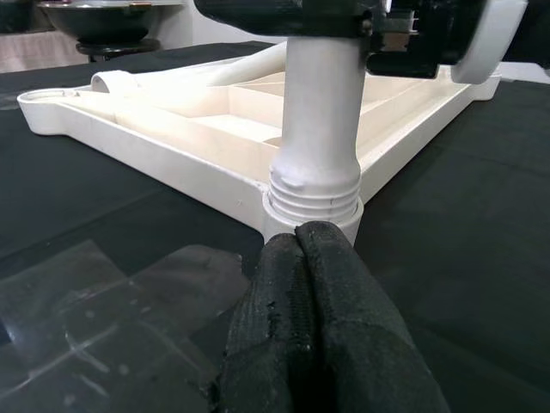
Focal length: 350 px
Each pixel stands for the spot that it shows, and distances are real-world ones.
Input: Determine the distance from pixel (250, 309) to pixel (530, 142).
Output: 39.9 cm
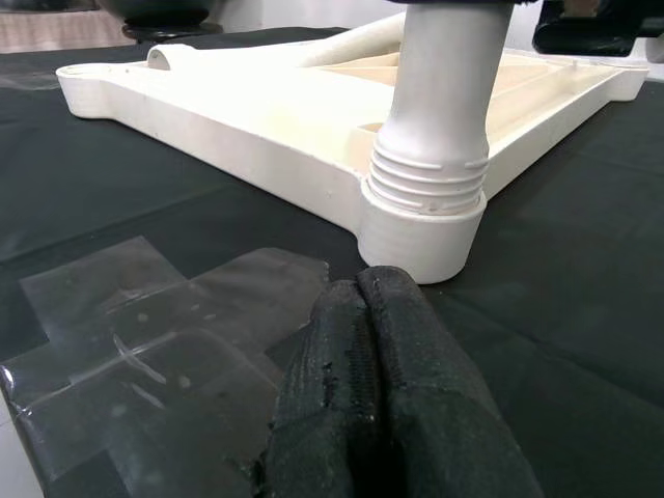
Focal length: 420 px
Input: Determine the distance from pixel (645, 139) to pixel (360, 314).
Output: 40.1 cm
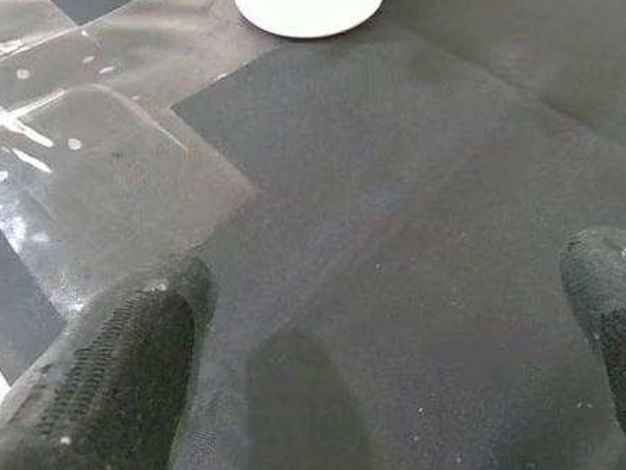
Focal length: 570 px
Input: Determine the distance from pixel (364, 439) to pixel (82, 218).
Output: 9.0 cm
